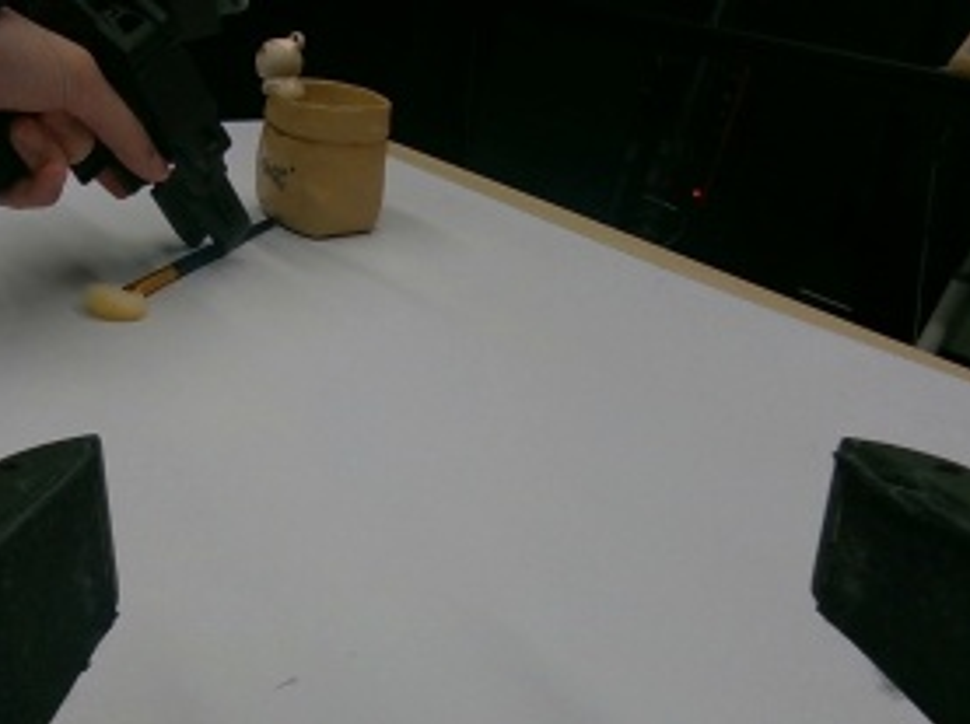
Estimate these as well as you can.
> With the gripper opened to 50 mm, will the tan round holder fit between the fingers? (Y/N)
N
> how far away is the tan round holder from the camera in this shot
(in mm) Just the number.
424
